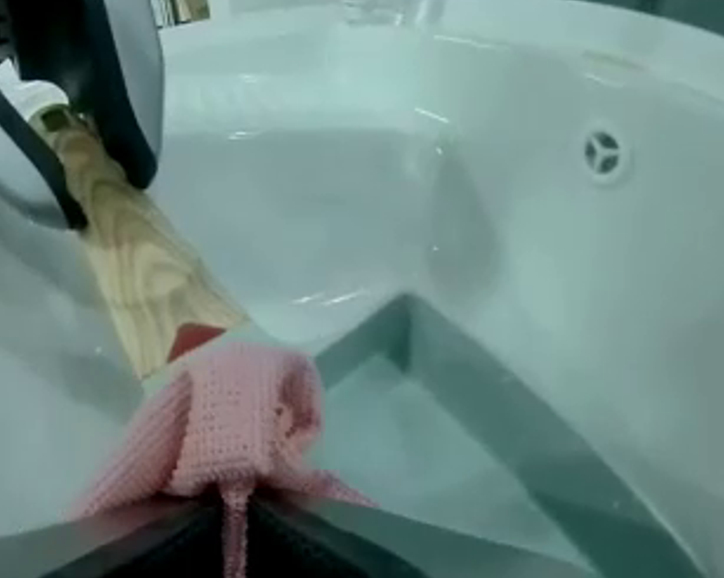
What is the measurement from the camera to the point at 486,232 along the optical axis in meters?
0.211

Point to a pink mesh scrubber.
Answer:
(208,411)

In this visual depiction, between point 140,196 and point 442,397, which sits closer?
point 140,196

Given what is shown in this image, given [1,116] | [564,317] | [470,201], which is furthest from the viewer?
[470,201]

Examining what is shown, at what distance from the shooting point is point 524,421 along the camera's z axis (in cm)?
13.0

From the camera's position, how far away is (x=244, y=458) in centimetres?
9.4

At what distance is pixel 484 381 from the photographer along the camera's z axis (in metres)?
0.136

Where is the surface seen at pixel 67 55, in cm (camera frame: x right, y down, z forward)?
(-10.0, -9.1, 8.8)

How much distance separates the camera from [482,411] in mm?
140

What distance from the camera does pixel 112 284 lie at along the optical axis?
0.296ft

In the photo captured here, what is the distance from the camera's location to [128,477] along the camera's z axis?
0.080 metres

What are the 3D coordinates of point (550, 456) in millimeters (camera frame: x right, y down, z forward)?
(73, 59, 126)

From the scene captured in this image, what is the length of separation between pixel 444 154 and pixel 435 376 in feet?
0.467

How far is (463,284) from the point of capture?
0.733 feet

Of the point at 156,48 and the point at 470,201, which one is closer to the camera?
the point at 156,48

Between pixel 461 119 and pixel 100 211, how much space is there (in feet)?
0.659

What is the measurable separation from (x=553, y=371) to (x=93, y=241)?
209mm

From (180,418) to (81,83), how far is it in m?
0.126
